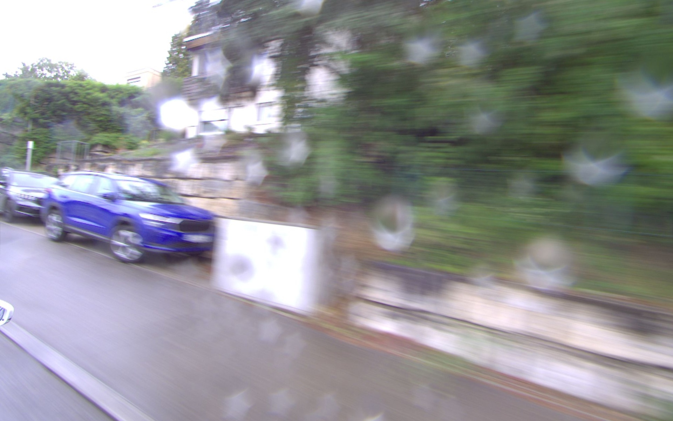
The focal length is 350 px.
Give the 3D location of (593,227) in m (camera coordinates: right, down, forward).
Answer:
(3.37, 0.10, 4.57)

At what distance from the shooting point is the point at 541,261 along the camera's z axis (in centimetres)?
414

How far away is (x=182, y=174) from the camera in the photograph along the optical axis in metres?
10.2

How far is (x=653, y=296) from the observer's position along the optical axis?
11.6 ft

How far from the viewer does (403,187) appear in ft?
19.5

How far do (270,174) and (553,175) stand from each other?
505 cm

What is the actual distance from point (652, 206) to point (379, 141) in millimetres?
3813

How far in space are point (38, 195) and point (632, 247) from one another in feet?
44.3

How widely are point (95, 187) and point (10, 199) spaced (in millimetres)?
5120

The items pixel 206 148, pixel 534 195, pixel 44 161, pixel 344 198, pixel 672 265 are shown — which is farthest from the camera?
pixel 44 161

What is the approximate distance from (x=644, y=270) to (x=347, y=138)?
14.3 feet

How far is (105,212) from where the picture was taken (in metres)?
6.84

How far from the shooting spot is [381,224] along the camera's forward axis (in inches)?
227

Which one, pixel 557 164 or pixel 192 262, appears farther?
pixel 192 262

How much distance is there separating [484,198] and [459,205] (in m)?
0.39

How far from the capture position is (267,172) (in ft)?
24.4

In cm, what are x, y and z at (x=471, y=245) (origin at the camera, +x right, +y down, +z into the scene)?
(159, 29, 412)

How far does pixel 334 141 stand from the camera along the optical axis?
5.62 metres

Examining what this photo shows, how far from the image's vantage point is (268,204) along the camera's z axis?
6.81 meters

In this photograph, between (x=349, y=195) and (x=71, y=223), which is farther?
(x=71, y=223)

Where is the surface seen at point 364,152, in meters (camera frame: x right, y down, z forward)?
(0.51, -1.23, 6.56)

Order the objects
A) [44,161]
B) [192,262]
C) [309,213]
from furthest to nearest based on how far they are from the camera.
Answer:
[44,161] > [192,262] > [309,213]

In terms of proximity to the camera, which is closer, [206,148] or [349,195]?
[349,195]
